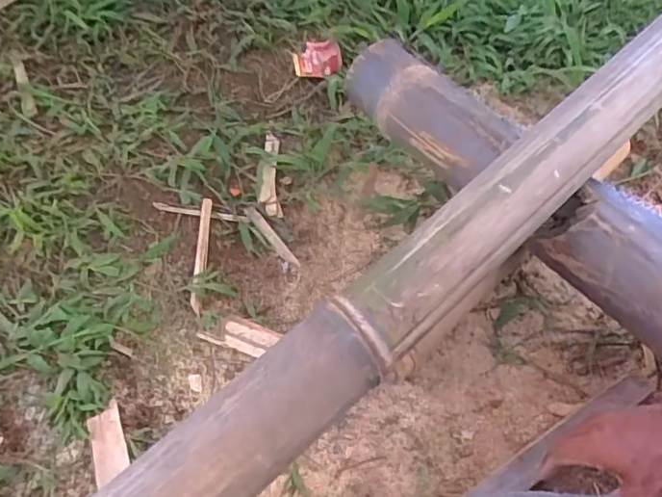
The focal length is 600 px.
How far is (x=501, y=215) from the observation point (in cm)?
54.5

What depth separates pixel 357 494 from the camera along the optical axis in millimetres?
596

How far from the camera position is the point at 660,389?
644mm

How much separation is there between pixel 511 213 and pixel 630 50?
278 mm

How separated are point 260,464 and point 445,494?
24.0cm

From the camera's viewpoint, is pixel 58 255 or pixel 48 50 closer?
pixel 58 255

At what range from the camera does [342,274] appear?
0.761 meters

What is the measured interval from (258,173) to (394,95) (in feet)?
0.741

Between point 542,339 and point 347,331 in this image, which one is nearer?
point 347,331

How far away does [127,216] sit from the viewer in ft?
2.598

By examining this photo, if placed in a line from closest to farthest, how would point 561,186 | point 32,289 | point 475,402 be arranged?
point 561,186 → point 475,402 → point 32,289

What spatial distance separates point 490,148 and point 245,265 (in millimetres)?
334

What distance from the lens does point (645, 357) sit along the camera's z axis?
0.670 meters

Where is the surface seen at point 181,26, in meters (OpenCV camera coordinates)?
(-0.245, -0.364, 1.001)

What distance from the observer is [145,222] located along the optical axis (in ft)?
2.605

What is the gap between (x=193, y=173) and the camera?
836mm

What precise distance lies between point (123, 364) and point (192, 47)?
54.4 centimetres

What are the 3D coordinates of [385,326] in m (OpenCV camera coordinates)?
(0.045, 0.063, 0.489)

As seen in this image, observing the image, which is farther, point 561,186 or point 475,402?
point 475,402

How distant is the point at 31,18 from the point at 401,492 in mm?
950

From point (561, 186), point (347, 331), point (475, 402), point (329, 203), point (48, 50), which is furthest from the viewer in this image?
point (48, 50)

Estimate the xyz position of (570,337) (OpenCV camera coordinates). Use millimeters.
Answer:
(282, 105, 692)

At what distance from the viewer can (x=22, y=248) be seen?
0.761 meters
